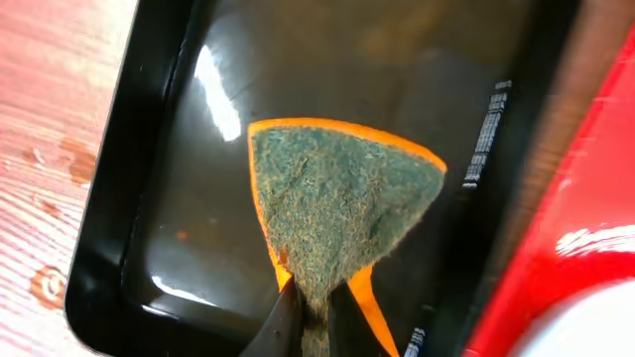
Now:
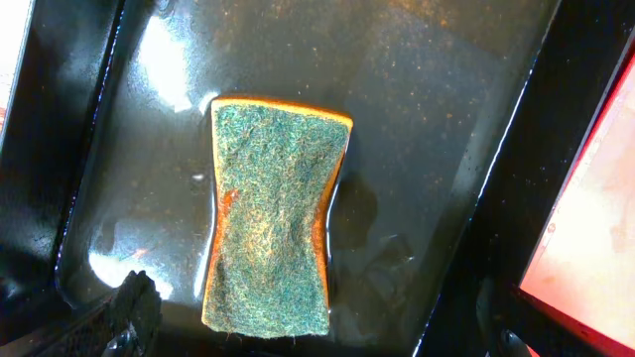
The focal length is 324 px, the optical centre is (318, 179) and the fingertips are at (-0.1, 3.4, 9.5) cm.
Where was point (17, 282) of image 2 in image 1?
[93, 278]
